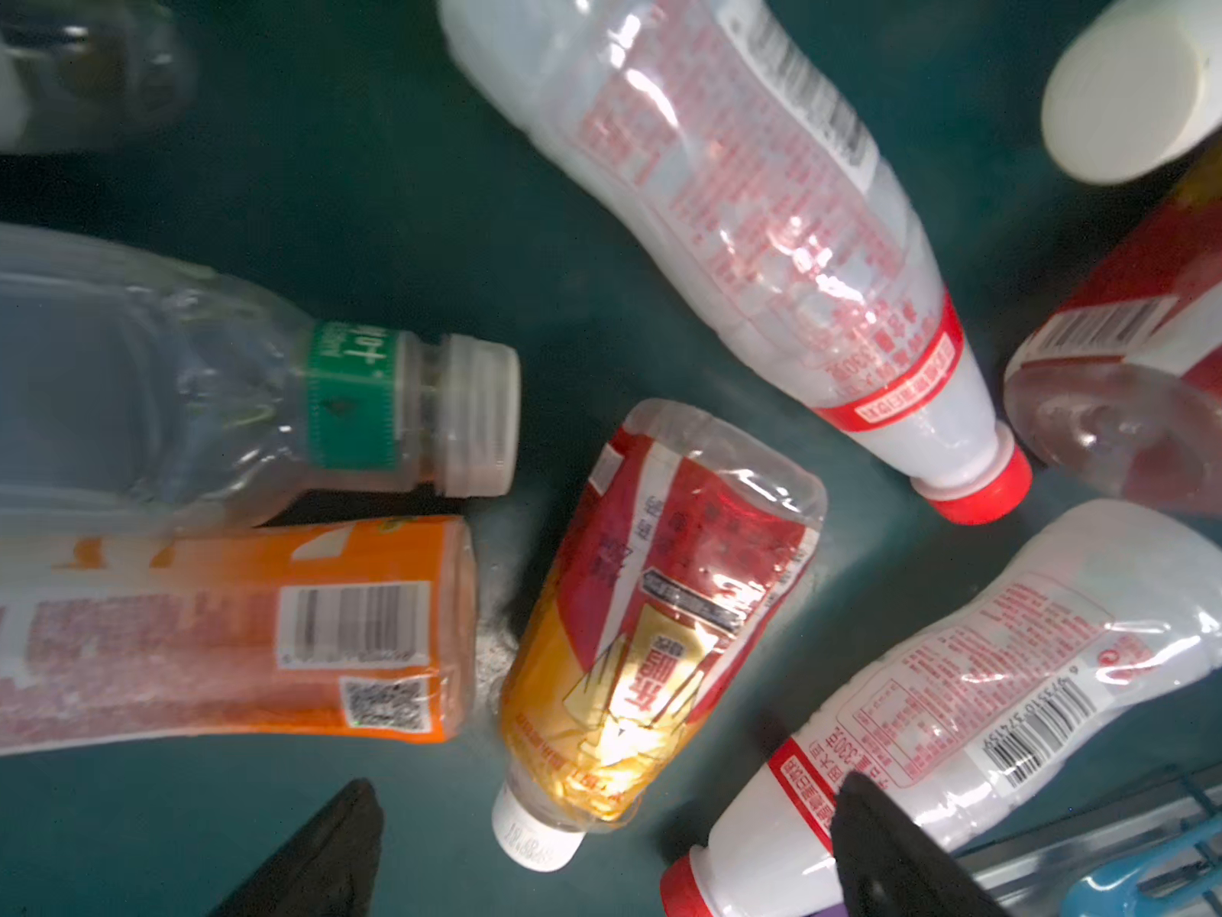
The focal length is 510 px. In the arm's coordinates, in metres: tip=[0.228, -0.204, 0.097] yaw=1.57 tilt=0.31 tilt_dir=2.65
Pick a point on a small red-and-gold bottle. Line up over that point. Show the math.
Small red-and-gold bottle: at (654, 620)
Going straight down, the gripper lands at: (577, 689)
Gap right in the picture: about 0.018 m
Gap up in the picture: about 0.018 m
Picture right, in the arm's axes = (cos(yaw), sin(yaw)) = (cos(1.57), sin(1.57)) = (0.001, 1.000)
Picture up, in the arm's axes = (-sin(yaw), cos(yaw)) = (-1.000, 0.001)
Move = gap right * picture right + gap up * picture up = 0.018 * (0.001, 1.000) + 0.018 * (-1.000, 0.001) = (-0.018, 0.018) m
New position = tip + move = (0.228, -0.204) + (-0.018, 0.018) = (0.210, -0.186) m
Distance to move = sqrt((-0.018)^2 + 0.018^2) = 0.025 m
Lined up before the move (within 0.02 m)? 0.025 >= 0.02, so no
